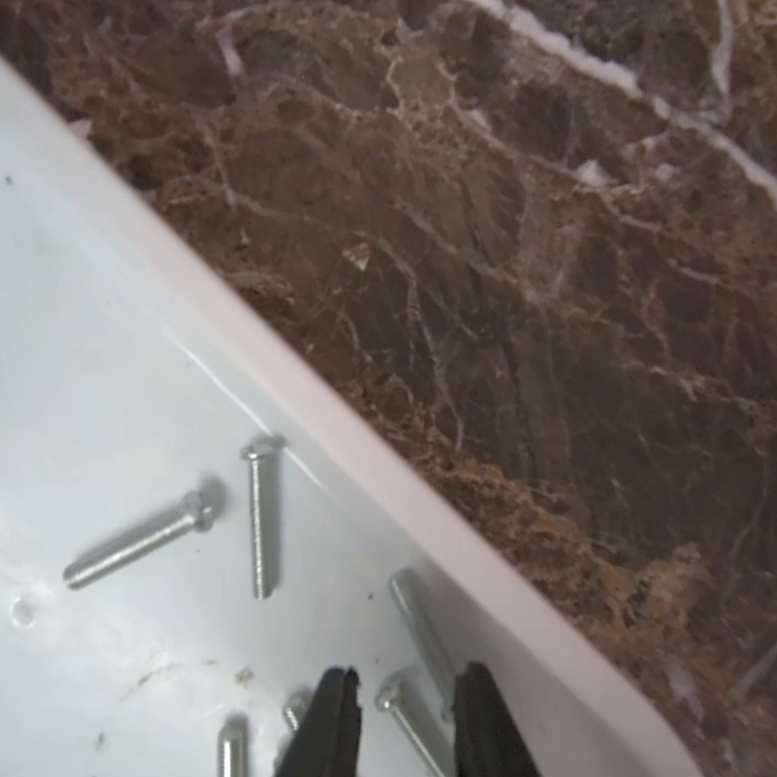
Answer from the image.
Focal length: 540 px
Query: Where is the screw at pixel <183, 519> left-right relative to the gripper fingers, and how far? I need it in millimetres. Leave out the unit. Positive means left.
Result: 50
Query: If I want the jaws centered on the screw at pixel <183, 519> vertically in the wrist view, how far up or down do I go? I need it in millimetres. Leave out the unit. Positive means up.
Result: 9
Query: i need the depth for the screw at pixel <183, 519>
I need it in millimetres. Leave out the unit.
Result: 122
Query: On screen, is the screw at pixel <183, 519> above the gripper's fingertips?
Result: yes
